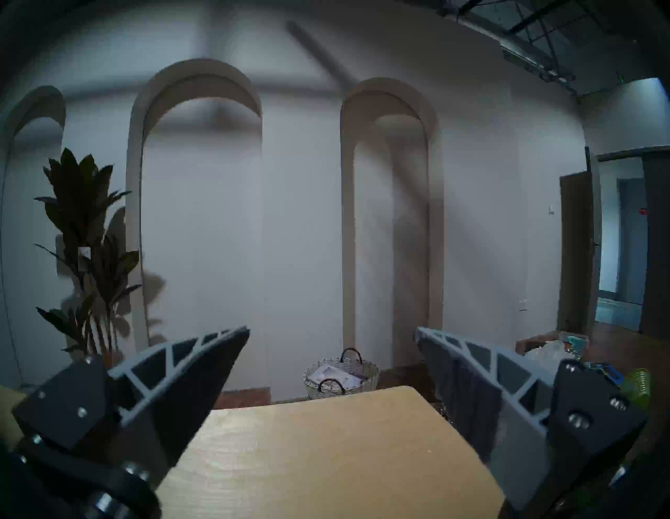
Question: How much distance separates the camera from the surface at [126, 196]?
Answer: 1.35 m.

Question: How much farther from the camera is the surface at [536, 75] than the surface at [244, 213]?
Answer: 0.79 m.

Question: Determine the distance from the surface at [362, 374] to the surface at [349, 48].
Answer: 2.15 m.

Question: how far away is the surface at [362, 374] from the camera in this shot
Answer: 1.39 m.

Question: Can you tell if the surface at [385, 324] is closer to the camera than the surface at [213, 59]? Return a boolean.
Answer: False

Question: what is distance of the surface at [349, 48] to the camera
Answer: 1.63 m.

Question: Between the surface at [213, 59] and the surface at [126, 196], what's the distance?
Answer: 1.00 m.

